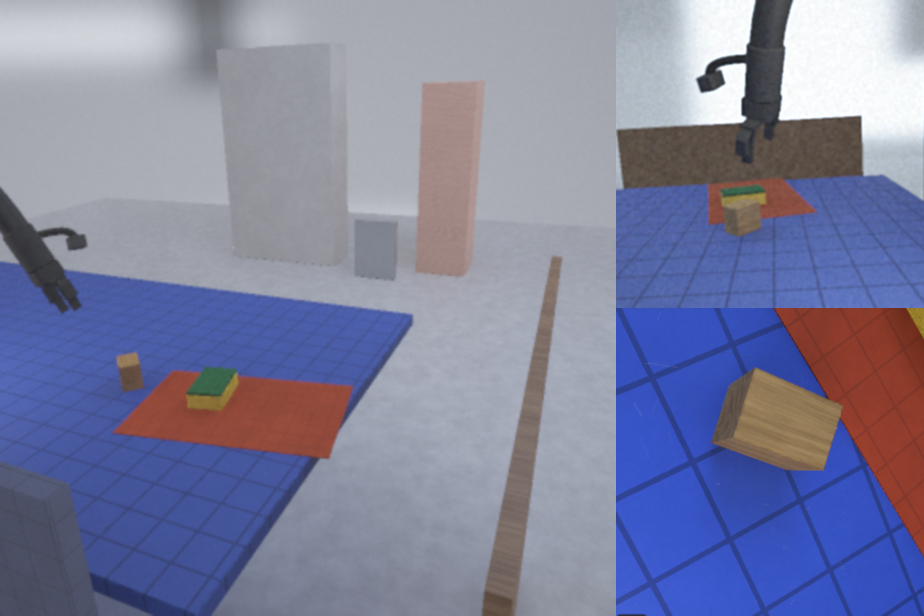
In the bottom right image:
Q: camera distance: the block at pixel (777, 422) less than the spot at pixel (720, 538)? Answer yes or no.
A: Yes
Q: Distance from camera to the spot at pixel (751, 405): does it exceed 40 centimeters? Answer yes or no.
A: No
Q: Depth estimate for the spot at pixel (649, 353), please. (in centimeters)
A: The distance between the lens and the spot at pixel (649, 353) is 23.7 centimeters.
